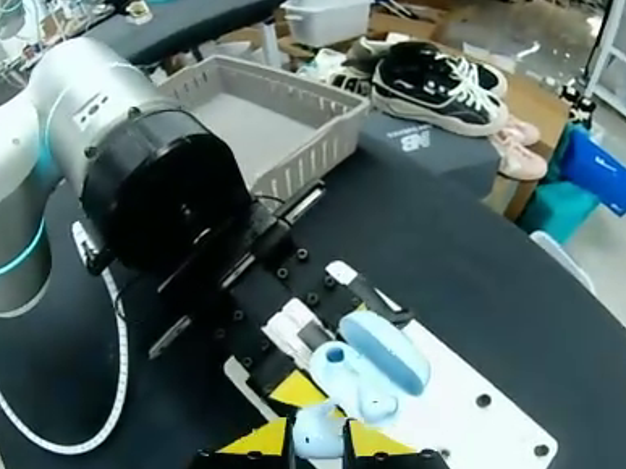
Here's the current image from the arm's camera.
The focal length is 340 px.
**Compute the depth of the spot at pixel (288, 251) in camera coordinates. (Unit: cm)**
Approx. 17.7 centimeters.

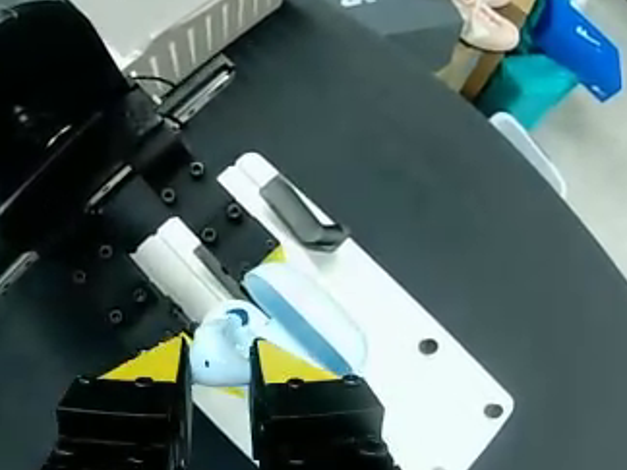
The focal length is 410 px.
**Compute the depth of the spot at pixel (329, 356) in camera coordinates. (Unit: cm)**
Approx. 12.3 centimeters.

